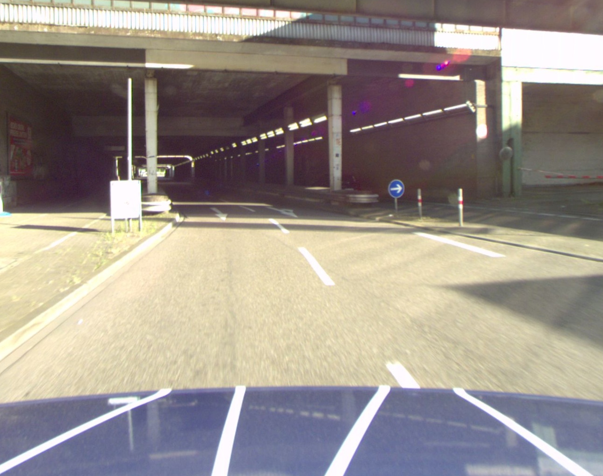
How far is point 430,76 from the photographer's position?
18.5 m

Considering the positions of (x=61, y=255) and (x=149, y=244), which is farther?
(x=149, y=244)

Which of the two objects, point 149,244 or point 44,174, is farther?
point 44,174

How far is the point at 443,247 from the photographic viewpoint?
31.4 ft

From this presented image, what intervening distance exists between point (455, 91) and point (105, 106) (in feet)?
69.9

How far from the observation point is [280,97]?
25.2m

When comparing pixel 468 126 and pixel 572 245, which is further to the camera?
pixel 468 126

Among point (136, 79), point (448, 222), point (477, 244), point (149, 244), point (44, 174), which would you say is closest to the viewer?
point (149, 244)

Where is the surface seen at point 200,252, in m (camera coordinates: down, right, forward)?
(0.31, -2.16, 8.84)

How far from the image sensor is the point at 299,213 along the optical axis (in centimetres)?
1716

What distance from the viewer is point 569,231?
1183 cm

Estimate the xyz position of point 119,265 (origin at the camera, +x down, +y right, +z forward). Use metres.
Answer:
(0.49, -3.16, 7.13)

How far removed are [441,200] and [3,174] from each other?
1957cm

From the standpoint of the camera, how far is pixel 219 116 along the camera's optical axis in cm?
3317

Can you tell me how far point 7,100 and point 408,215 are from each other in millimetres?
17067

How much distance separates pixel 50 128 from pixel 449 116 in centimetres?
2216

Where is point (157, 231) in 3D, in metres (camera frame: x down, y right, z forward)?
(-0.16, -3.82, 10.82)

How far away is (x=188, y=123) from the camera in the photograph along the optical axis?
33.5 m

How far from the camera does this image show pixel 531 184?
2852cm

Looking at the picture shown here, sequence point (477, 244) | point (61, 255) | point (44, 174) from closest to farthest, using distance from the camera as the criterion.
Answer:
point (61, 255) < point (477, 244) < point (44, 174)

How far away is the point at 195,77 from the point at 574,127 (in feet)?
79.9

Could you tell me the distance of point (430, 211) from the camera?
1698cm

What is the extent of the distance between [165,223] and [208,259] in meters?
4.81
